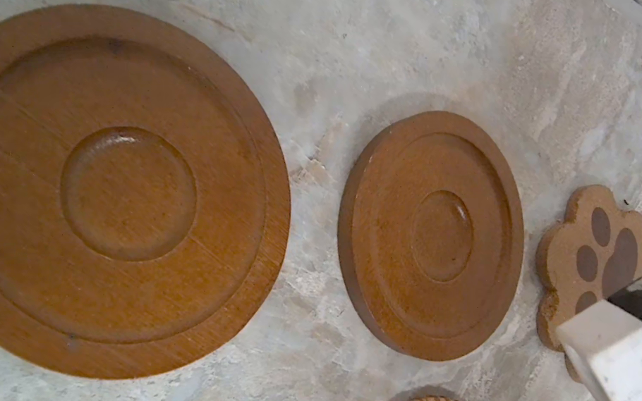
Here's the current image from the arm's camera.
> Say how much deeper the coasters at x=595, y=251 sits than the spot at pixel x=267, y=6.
3.5 inches
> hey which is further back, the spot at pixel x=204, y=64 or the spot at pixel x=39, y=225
the spot at pixel x=204, y=64
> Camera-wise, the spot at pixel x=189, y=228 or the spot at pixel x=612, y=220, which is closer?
the spot at pixel x=189, y=228
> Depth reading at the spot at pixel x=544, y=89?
11.1 inches
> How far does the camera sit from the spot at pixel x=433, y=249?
8.8 inches
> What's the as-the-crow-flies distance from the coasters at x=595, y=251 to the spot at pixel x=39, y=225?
11.6 inches
